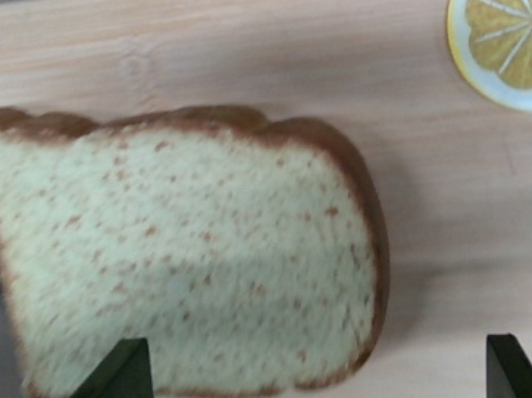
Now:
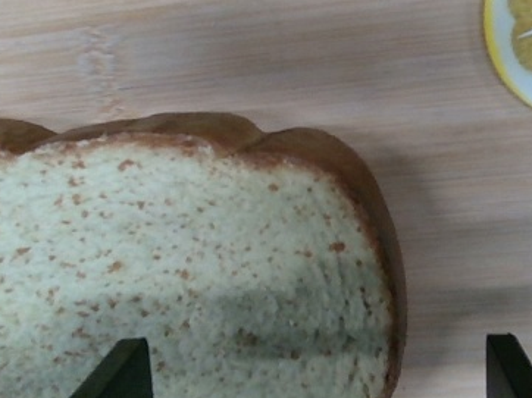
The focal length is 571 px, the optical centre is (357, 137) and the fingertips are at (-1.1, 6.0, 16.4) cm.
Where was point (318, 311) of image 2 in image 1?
[316, 266]
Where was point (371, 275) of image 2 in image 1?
[358, 234]
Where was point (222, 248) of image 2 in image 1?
[238, 214]
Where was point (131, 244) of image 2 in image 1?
[164, 212]
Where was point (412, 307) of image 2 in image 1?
[394, 265]
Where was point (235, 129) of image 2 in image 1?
[249, 118]
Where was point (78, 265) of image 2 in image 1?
[120, 230]
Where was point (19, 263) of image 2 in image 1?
[71, 229]
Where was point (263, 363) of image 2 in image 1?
[271, 312]
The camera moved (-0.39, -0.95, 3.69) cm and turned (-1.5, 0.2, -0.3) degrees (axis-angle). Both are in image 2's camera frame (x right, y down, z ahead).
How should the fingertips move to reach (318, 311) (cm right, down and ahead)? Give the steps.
Match in image 1: (316, 266)
Lens distortion: small
Without the rotation = (316, 266) rotated by (1.5, -0.2, 0.3) degrees = (314, 250)
Parallax in y = 250 - 311 = -61 px
Pixels from centre = 250 - 137 = 113 px
Depth = (focal length * move down - pixels from centre * move ahead) / parallax = (571 * (-0.95) - 113 * 3.69) / (-61) = (-542.45 - 416.97) / (-61) = -959.42 / (-61) = 15.7 cm
Right of the camera = (x - centre x) * depth / focal length = (318 - 357) * 15.7 / 571 = -1.1 cm
Down from the camera = (y - centre y) * depth / focal length = (311 - 137) * 15.7 / 571 = 4.8 cm
From the fingertips = (right, down, depth) - fingertips = (-1.1, 4.8, 15.7) - (-1.1, 6.0, 16.4) = (0.0, -1.2, -0.7) cm
Between the fingers? maybe
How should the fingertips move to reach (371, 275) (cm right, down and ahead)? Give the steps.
Match in image 1: (358, 234)
Lens distortion: small
Without the rotation = (358, 234) rotated by (1.5, -0.2, 0.3) degrees = (356, 219)
Parallax in y = 219 - 275 = -56 px
Pixels from centre = 219 - 137 = 82 px
Depth = (focal length * move down - pixels from centre * move ahead) / parallax = (571 * (-0.95) - 82 * 3.69) / (-56) = (-542.45 - 302.58) / (-56) = -845.03 / (-56) = 15.1 cm
Right of the camera = (x - centre x) * depth / focal length = (371 - 357) * 15.1 / 571 = 0.4 cm
Down from the camera = (y - centre y) * depth / focal length = (275 - 137) * 15.1 / 571 = 3.6 cm
From the fingertips = (right, down, depth) - fingertips = (0.4, 3.6, 15.1) - (-1.1, 6.0, 16.4) = (1.5, -2.4, -1.3) cm
Between the fingers? no
